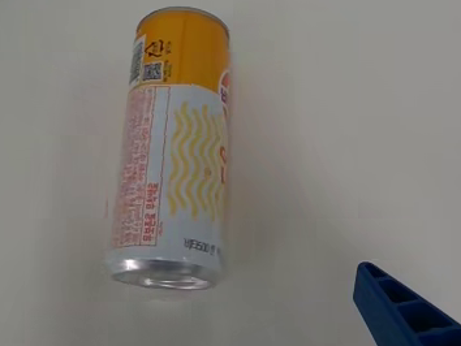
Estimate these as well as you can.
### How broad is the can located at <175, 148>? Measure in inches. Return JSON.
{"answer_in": 1.9}

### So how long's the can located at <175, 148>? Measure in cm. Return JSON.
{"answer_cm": 13.9}

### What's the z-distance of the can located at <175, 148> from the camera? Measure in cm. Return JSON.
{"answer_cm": 22.9}

